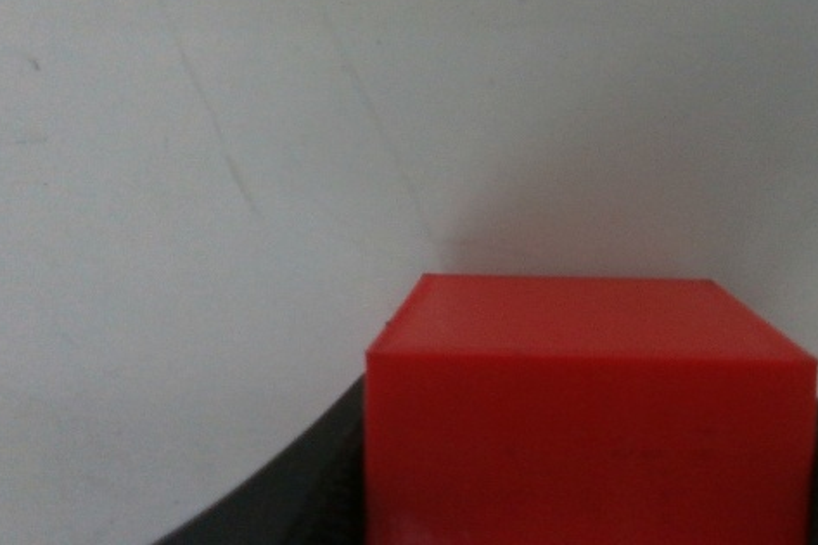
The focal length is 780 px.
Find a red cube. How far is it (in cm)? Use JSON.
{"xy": [592, 405], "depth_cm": 8.5}
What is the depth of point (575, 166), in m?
0.135
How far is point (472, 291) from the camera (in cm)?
12.0
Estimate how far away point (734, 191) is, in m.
0.137
